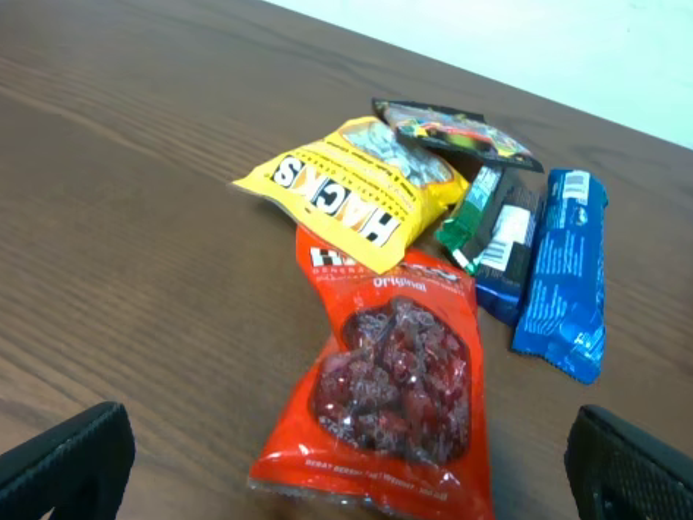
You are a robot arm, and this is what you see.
Query: I want to know how far the surface at column 236, row 69 is from the camera. Measure in cm. Format: JSON
Result: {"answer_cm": 46.9}
Query: From the surface at column 204, row 172, how far is the surface at column 648, row 109? Measure in cm. Format: JSON
Result: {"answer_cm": 50.7}
Query: what depth is the surface at column 3, row 473 at
Measure in cm. Format: JSON
Result: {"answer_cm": 6.4}
Query: Range to the surface at column 648, row 109? Measure in cm. Format: JSON
Result: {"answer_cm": 54.6}
